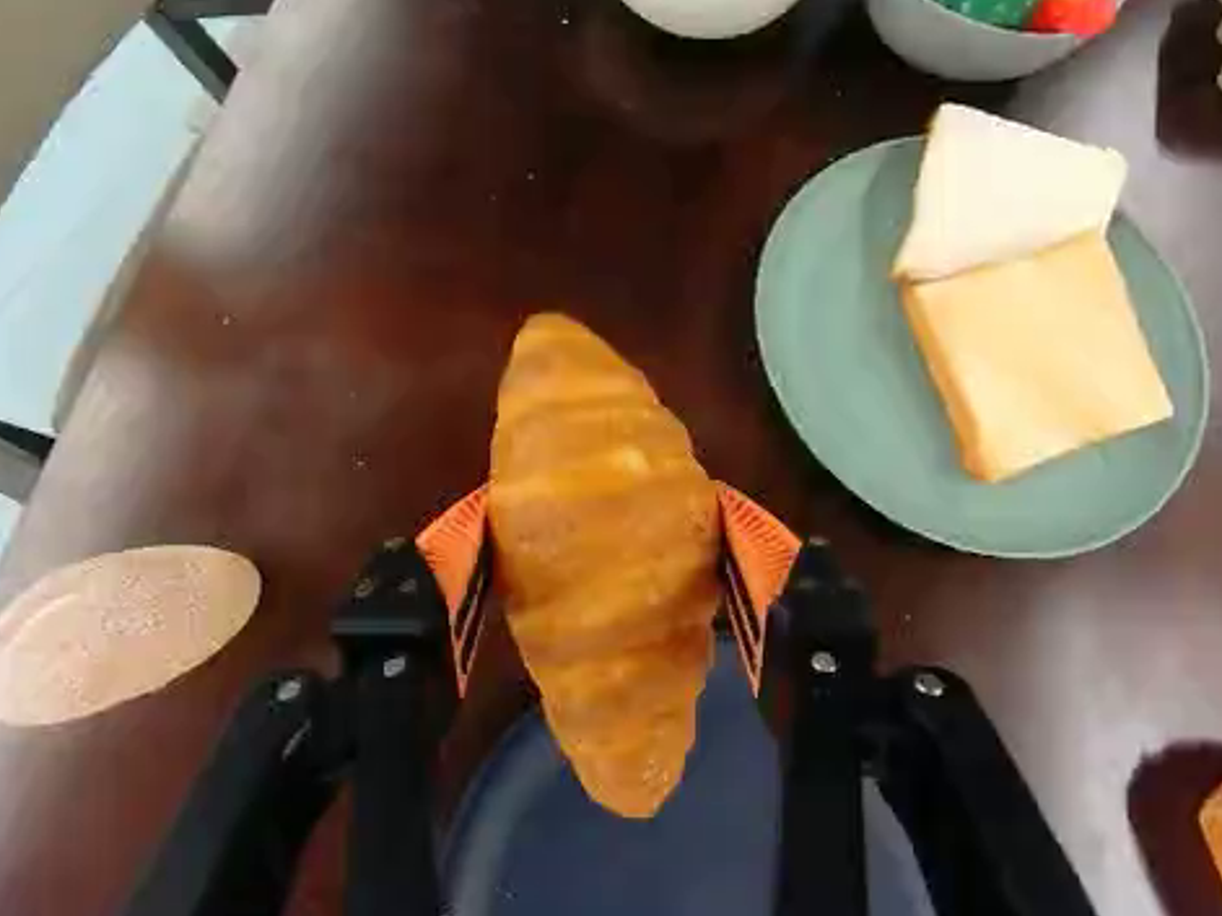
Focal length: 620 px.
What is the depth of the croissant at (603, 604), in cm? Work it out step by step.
Physical size ≈ 12.5 cm
Edges: (603, 343), (603, 805)
Size in the image = 805 - 343 = 462 px
Depth = focal length * physical size / size in the image = 620 * 12.5 / 462 = 16.8 cm
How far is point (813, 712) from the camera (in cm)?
11.5
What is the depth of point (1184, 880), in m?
0.286
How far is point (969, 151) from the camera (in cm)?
36.2
